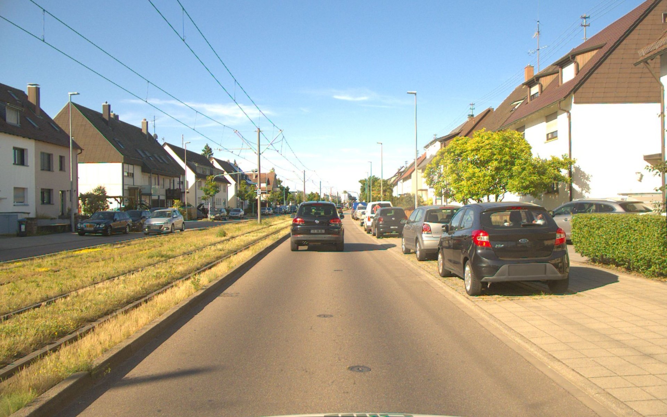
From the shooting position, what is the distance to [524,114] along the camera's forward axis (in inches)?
1305

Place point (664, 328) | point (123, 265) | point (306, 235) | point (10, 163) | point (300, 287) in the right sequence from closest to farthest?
1. point (664, 328)
2. point (300, 287)
3. point (123, 265)
4. point (306, 235)
5. point (10, 163)

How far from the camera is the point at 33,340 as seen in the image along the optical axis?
20.1 feet

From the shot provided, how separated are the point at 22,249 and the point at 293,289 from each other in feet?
56.9

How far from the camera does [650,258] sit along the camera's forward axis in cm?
1092

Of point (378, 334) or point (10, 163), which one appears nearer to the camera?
point (378, 334)

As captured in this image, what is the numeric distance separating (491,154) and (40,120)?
39031 millimetres

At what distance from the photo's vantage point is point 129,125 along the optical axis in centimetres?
7730

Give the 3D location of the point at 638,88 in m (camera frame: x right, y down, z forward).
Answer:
(14.60, -5.42, 27.35)

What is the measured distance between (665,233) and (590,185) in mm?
18426

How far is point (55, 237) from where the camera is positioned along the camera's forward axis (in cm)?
3116

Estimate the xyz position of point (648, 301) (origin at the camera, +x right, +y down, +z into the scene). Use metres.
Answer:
(4.54, 1.34, 8.22)

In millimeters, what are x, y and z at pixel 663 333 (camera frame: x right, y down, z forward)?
(3689, 1392, 6375)

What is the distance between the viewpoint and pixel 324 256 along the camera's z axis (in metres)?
16.8

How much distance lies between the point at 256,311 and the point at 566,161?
72.3 feet

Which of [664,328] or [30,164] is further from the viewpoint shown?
[30,164]

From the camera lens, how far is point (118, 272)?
12.5m

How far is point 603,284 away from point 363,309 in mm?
4519

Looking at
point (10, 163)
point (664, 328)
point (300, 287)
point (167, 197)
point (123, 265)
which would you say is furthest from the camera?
point (167, 197)

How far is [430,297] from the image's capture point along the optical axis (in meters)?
9.44

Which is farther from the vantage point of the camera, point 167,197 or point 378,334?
point 167,197

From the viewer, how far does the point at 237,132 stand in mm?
43413

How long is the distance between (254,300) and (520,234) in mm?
4453
